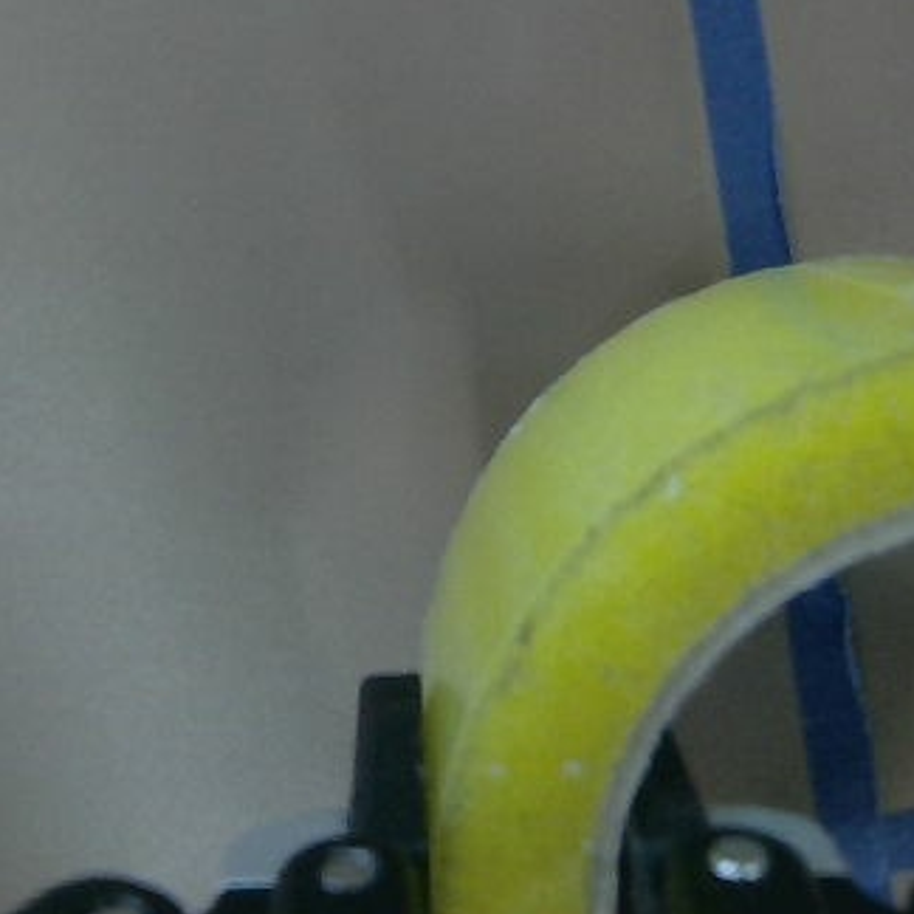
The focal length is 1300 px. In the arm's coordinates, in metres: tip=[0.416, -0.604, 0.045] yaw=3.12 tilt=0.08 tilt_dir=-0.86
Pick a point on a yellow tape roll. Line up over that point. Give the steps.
Yellow tape roll: pixel (805, 418)
Where the gripper would land: (505, 766)
Gap right in the picture ~ 0.030 m
Gap up in the picture ~ 0.046 m
Picture right, in the arm's axes = (cos(yaw), sin(yaw)) = (cos(3.12), sin(3.12)) = (-1.000, 0.022)
Picture up, in the arm's axes = (-sin(yaw), cos(yaw)) = (-0.022, -1.000)
Move = gap right * picture right + gap up * picture up = 0.030 * (-1.000, 0.022) + 0.046 * (-0.022, -1.000) = (-0.031, -0.045) m
Target = tip + move = (0.416, -0.604) + (-0.031, -0.045) = (0.385, -0.649) m
Distance to move = sqrt((-0.031)**2 + (-0.045)**2) = 0.055 m
Lined up before moving (within 0.02 m)? 0.055 >= 0.02, so no
